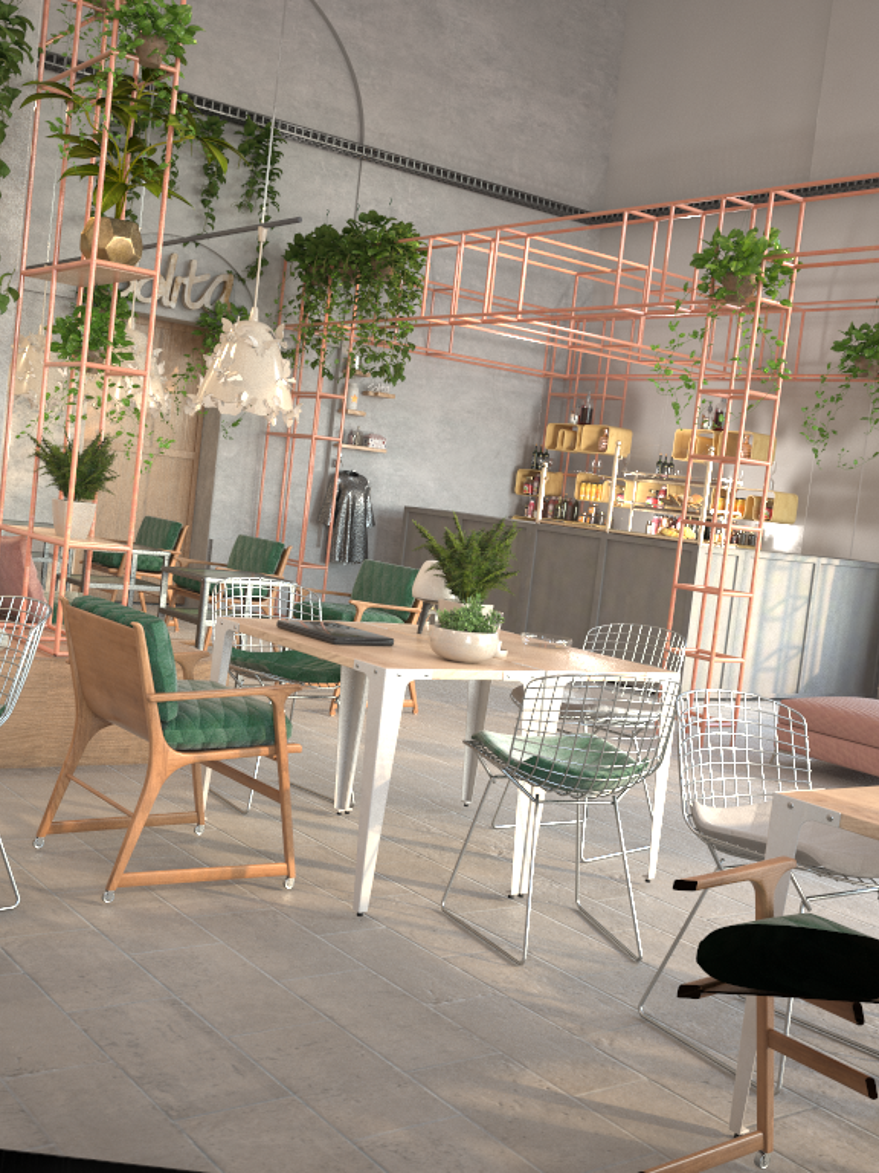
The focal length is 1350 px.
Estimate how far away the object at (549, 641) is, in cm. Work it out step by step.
Edges: (521, 638), (571, 645)
Actual span ≈ 21.1 cm
Span in the image = √((571 − 521)² + (645 − 638)²) = 50 px
Distance from the camera = focal length × actual span / span in the image = 1350 × 21.1 / 50 = 569.7 cm
